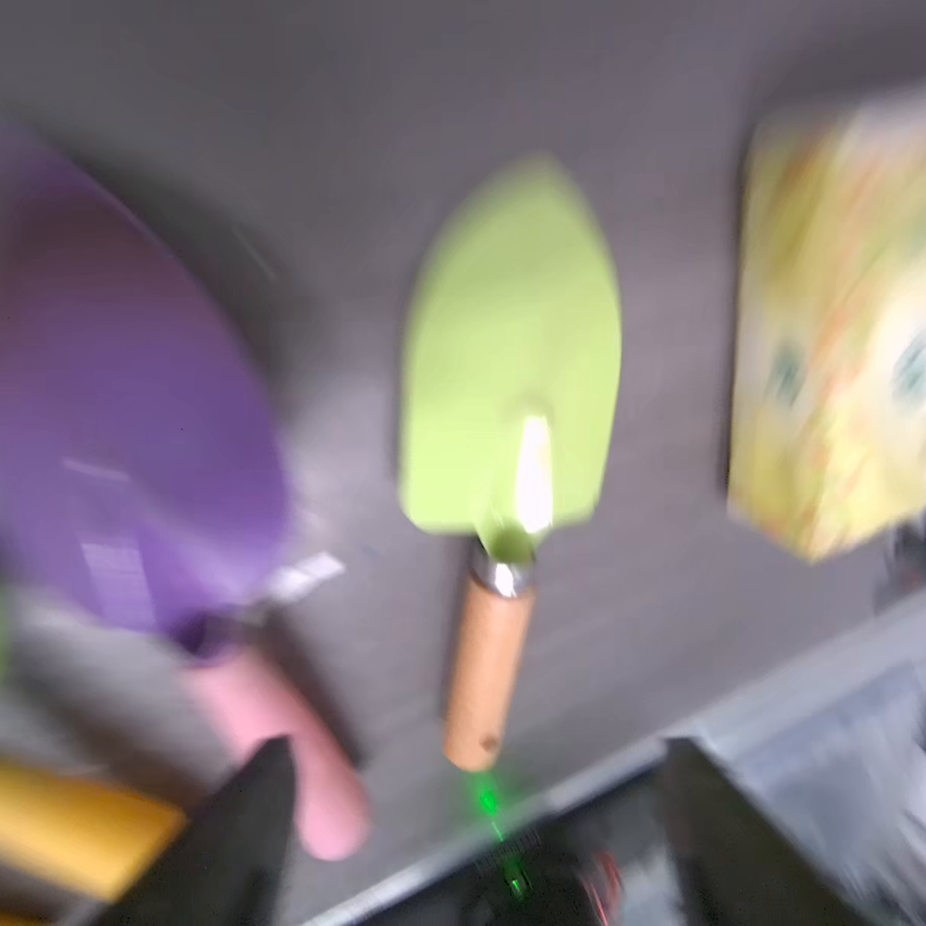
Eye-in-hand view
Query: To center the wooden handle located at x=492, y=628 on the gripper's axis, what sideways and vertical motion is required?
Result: Left 0.002 m and down 0.038 m
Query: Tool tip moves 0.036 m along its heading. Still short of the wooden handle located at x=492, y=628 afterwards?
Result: Yes
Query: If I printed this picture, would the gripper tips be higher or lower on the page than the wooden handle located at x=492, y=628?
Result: Lower
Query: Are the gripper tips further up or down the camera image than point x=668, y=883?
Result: Up
